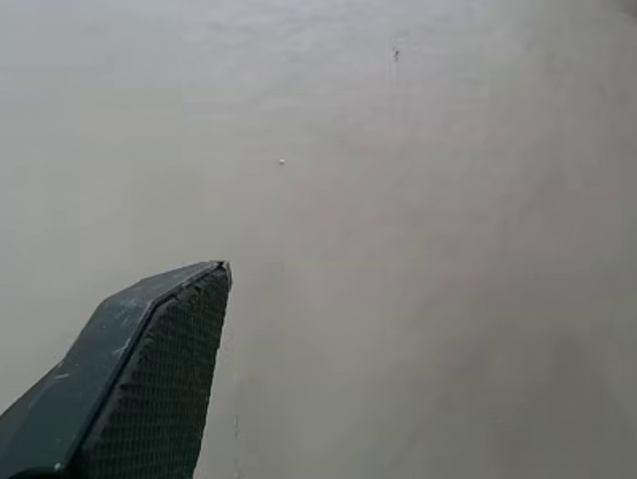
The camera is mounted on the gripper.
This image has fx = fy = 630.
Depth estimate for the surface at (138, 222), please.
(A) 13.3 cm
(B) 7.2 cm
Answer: (A)
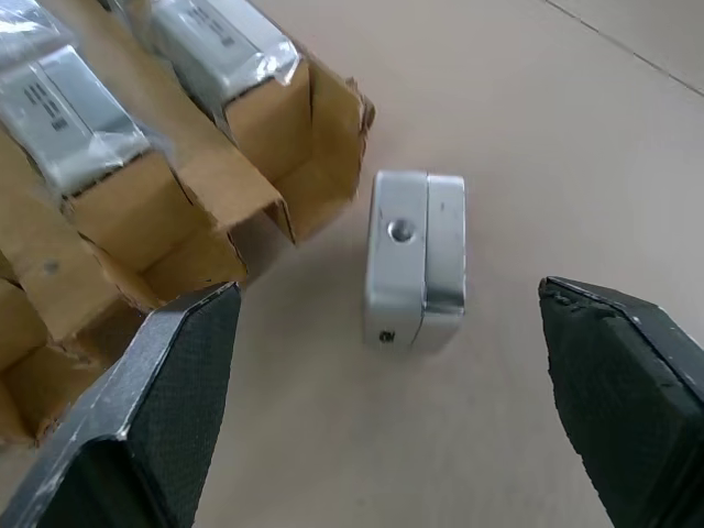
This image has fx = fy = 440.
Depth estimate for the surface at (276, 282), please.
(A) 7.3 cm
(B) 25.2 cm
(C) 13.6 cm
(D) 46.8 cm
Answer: (C)
